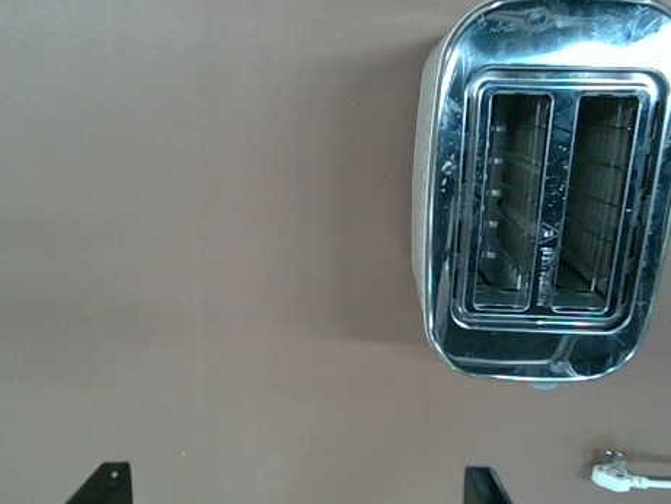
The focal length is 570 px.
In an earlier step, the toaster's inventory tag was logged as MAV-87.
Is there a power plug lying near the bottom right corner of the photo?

Yes, there is.

Which is nearest the camera out of point 488,48 and point 13,405?

point 488,48

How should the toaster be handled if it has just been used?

Let it cool first, then hold it by its outer sides and keep clear of the metal top.

Camera distance of the toaster at pixel 552,185, in centimeters? Number only.

34.9

Which has the larger distance to the camera, point 585,40 or point 561,415?

point 561,415

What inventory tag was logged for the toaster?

MAV-87

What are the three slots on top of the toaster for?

The toaster has only two slots, not three, and they are for holding bread.

